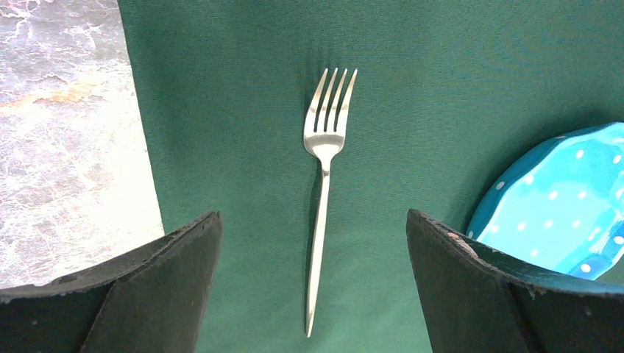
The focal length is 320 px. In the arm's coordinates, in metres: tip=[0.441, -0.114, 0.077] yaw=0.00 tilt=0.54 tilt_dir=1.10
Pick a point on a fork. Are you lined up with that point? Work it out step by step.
Fork: pixel (324, 136)
Going straight down, the gripper lands at: (288, 170)
Gap right in the image ≈ 0.022 m
Gap up in the image ≈ 0.021 m
Image right, in the arm's axes = (cos(yaw), sin(yaw)) = (cos(0.00), sin(0.00)) = (1.000, 0.000)
Image up, in the arm's axes = (-sin(yaw), cos(yaw)) = (0.000, 1.000)
Move = gap right × image right + gap up × image up = 0.022 × (1.000, 0.000) + 0.021 × (0.000, 1.000) = (0.022, 0.021) m
Goal = tip + move = (0.441, -0.114) + (0.022, 0.021) = (0.463, -0.093) m
Length of the move = √(0.022² + 0.021²) = 0.030 m
Lined up (within 0.02 m)? 0.030 ≥ 0.02, so no
